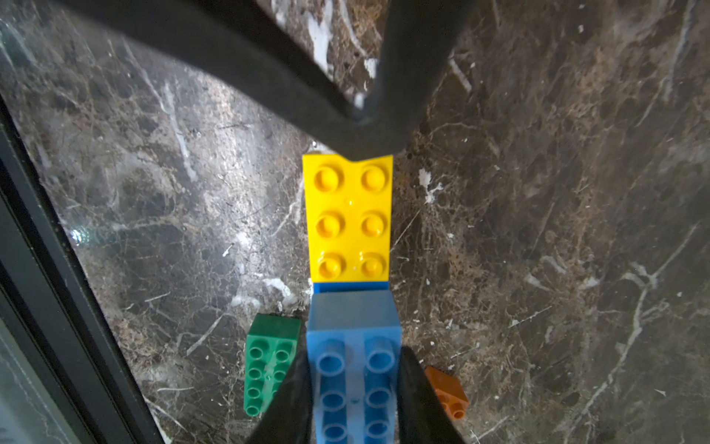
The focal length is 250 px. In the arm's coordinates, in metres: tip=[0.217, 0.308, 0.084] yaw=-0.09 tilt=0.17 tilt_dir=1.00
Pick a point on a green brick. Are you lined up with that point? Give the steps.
Green brick: pixel (272, 338)
Going straight down, the gripper lands at: (355, 363)
Offset right in the picture: about -0.048 m
Offset up in the picture: about -0.036 m (as if seen from straight overhead; perspective puts the point's pixel above the landing spot)
Picture right, in the arm's axes = (cos(yaw), sin(yaw)) = (cos(-0.09), sin(-0.09)) = (0.996, -0.090)
Picture up, in the arm's axes = (-sin(yaw), cos(yaw)) = (0.090, 0.996)
Move = offset right * picture right + offset up * picture up = -0.048 * (0.996, -0.090) + (-0.036) * (0.090, 0.996) = (-0.051, -0.032) m
Target = tip + move = (0.217, 0.308) + (-0.051, -0.032) = (0.166, 0.276) m
Distance to move = sqrt((-0.051)^2 + (-0.032)^2) = 0.060 m
Lined up (within 0.02 m)? 0.060 >= 0.02, so no
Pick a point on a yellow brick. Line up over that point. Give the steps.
Yellow brick: pixel (348, 188)
Going straight down, the gripper lands at: (355, 363)
Offset right in the picture: about -0.001 m
Offset up in the picture: about 0.060 m
Picture right, in the arm's axes = (cos(yaw), sin(yaw)) = (cos(-0.09), sin(-0.09)) = (0.996, -0.090)
Picture up, in the arm's axes = (-sin(yaw), cos(yaw)) = (0.090, 0.996)
Move = offset right * picture right + offset up * picture up = -0.001 * (0.996, -0.090) + 0.060 * (0.090, 0.996) = (0.004, 0.060) m
Target = tip + move = (0.217, 0.308) + (0.004, 0.060) = (0.221, 0.368) m
Distance to move = sqrt(0.004^2 + 0.060^2) = 0.060 m
Lined up already (within 0.02 m)? 0.060 >= 0.02, so no
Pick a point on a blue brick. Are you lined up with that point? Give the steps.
Blue brick: pixel (321, 287)
Going straight down, the gripper lands at: (355, 363)
Offset right in the picture: about -0.013 m
Offset up in the picture: about 0.022 m
Picture right, in the arm's axes = (cos(yaw), sin(yaw)) = (cos(-0.09), sin(-0.09)) = (0.996, -0.090)
Picture up, in the arm's axes = (-sin(yaw), cos(yaw)) = (0.090, 0.996)
Move = offset right * picture right + offset up * picture up = -0.013 * (0.996, -0.090) + 0.022 * (0.090, 0.996) = (-0.011, 0.023) m
Target = tip + move = (0.217, 0.308) + (-0.011, 0.023) = (0.206, 0.331) m
Distance to move = sqrt((-0.011)^2 + 0.023^2) = 0.025 m
Lined up (within 0.02 m)? 0.025 >= 0.02, so no
